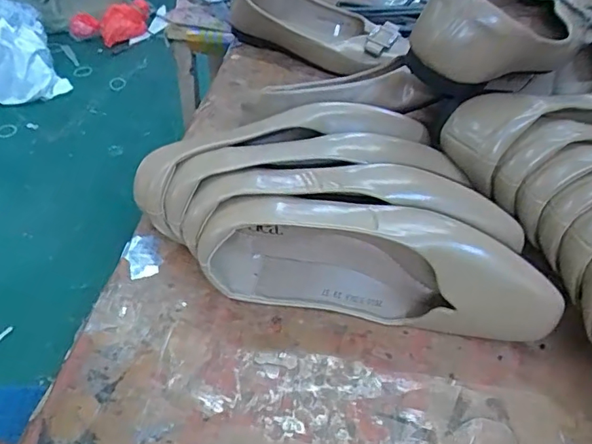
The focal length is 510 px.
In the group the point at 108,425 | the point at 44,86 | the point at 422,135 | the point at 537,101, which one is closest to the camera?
the point at 108,425

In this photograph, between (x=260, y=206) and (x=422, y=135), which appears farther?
(x=422, y=135)

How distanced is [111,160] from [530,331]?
1.440 m

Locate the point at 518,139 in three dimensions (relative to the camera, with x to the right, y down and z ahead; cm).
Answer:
(15.1, -5.6, 34.4)

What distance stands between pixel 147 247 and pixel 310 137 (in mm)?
152

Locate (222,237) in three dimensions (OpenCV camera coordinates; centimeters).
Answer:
(-4.6, 1.0, 32.3)

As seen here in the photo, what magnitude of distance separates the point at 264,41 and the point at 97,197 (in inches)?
39.83

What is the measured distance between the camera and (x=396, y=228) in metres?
0.310

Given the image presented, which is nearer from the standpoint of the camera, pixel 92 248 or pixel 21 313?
pixel 21 313

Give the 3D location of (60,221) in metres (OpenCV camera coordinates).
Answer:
(-0.651, -0.003, 1.405)

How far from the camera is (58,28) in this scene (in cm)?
206.4

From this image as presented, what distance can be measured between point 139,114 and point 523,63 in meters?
1.613

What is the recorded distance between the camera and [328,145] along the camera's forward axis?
371 mm

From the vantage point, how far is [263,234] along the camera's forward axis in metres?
0.372

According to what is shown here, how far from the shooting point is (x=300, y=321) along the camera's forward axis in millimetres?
356

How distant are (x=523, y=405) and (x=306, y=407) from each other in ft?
0.439

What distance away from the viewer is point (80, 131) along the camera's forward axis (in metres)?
1.716

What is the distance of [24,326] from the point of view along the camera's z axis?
1151mm

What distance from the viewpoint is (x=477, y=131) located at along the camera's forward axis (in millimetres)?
355

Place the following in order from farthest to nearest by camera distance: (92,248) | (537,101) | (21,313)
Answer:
(92,248), (21,313), (537,101)

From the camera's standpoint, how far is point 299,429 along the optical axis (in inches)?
11.97

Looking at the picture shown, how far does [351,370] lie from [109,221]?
1.202m

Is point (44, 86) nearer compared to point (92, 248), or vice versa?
point (92, 248)
